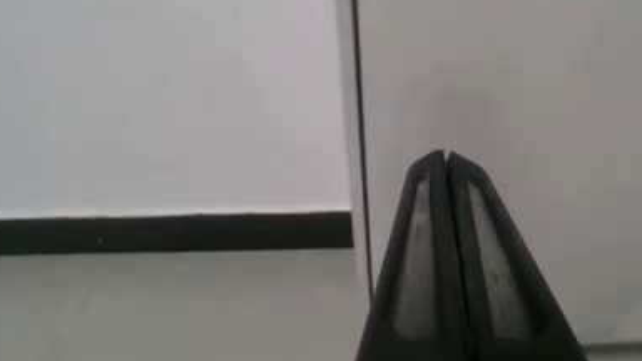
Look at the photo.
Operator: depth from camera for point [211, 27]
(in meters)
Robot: About 0.625 m.
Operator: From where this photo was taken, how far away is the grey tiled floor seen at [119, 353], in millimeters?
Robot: About 745 mm.
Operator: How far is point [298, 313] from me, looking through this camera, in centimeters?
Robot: About 75.2 cm.
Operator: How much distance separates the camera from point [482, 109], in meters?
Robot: About 0.347 m.
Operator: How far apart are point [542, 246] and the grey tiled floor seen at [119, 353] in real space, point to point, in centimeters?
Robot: About 56.8 cm.
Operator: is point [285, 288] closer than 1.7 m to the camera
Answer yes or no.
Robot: Yes.
